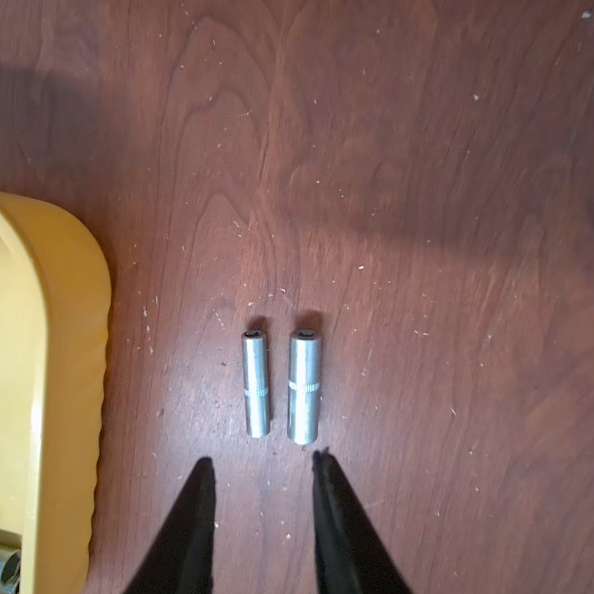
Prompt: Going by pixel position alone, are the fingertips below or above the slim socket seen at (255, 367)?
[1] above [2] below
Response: 2

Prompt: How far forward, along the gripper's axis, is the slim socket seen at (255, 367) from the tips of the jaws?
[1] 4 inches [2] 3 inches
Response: 2

